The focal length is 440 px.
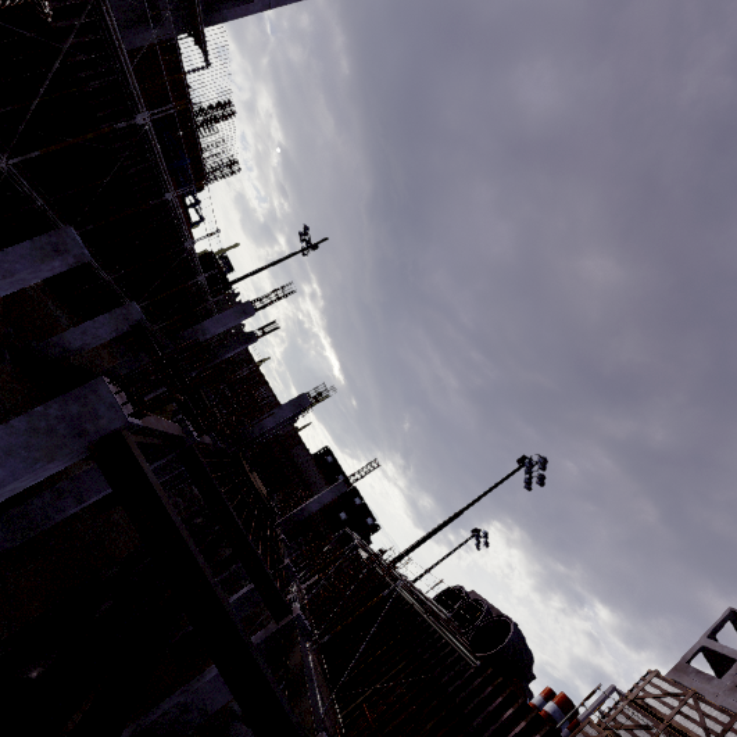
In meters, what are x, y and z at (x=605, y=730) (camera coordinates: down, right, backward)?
(7.53, 4.93, -8.87)

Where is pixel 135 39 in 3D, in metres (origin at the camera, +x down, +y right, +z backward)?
(-13.08, -9.29, -18.36)

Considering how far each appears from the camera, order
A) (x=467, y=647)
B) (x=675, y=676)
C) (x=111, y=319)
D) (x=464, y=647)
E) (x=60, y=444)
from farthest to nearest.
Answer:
1. (x=675, y=676)
2. (x=111, y=319)
3. (x=464, y=647)
4. (x=467, y=647)
5. (x=60, y=444)

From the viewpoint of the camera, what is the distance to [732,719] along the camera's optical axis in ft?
25.7

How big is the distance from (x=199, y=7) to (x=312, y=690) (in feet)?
71.1

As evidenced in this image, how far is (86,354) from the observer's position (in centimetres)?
2139

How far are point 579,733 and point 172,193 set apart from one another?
20336mm

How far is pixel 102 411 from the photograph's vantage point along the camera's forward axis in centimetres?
501

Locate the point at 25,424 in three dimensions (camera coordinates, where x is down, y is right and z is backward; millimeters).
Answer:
(613, -3680, -4829)

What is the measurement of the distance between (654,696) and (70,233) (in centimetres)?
1619

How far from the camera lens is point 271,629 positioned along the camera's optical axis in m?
9.58

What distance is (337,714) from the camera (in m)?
12.8

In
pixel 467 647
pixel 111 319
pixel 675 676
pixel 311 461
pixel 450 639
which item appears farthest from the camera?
pixel 311 461

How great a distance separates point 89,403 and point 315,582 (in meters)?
26.9

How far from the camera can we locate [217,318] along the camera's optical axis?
20.4 m

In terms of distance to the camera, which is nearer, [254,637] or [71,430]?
[71,430]

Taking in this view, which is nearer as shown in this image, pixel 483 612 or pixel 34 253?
pixel 34 253

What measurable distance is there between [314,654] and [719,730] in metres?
11.7

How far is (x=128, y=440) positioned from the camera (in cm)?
520

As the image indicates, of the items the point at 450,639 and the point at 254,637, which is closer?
the point at 254,637

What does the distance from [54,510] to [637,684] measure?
1306cm

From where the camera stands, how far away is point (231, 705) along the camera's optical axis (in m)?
12.0

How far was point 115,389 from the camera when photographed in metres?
5.34
